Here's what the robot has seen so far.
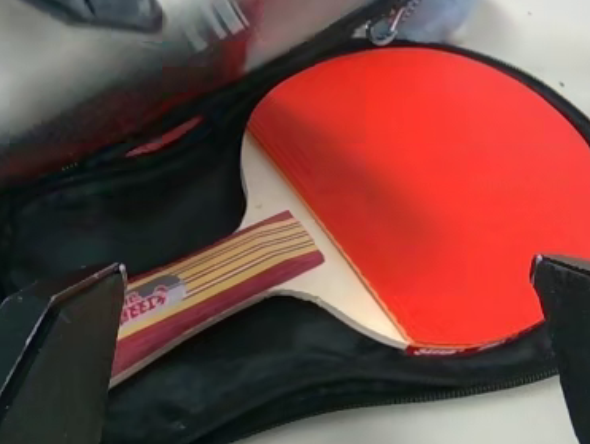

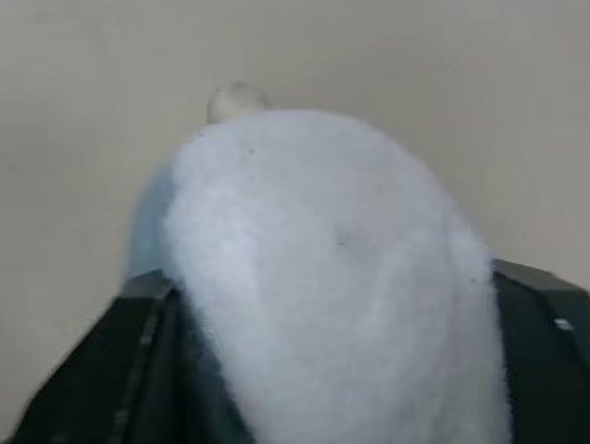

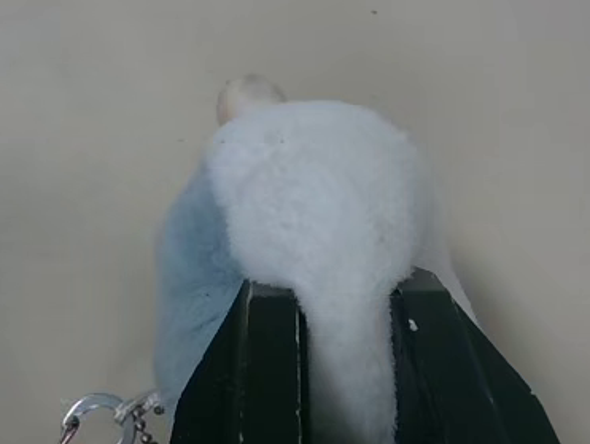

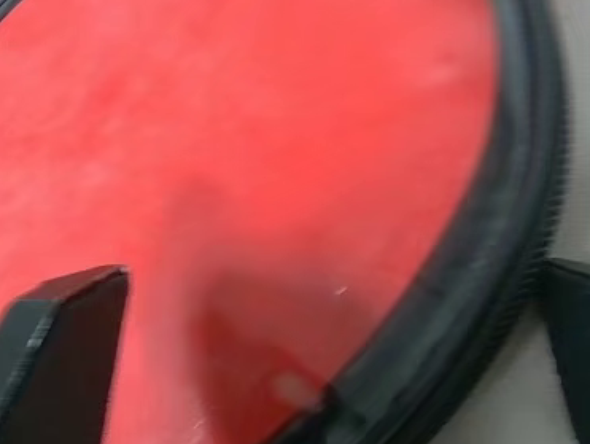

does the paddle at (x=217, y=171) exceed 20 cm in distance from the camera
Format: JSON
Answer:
{"value": false}
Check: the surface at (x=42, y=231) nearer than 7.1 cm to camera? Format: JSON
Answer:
{"value": false}
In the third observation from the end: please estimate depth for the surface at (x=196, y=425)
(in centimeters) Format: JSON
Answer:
{"value_cm": 7.8}
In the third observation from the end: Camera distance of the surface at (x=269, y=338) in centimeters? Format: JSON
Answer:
{"value_cm": 7.4}
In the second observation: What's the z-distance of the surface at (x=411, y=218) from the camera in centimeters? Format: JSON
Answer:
{"value_cm": 8.7}
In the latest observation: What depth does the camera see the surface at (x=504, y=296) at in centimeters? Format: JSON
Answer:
{"value_cm": 9.2}
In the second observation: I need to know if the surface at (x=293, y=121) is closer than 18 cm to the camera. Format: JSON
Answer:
{"value": true}
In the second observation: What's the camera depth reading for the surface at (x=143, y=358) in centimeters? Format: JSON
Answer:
{"value_cm": 6.7}
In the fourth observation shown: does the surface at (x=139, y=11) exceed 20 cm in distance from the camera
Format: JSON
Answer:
{"value": false}
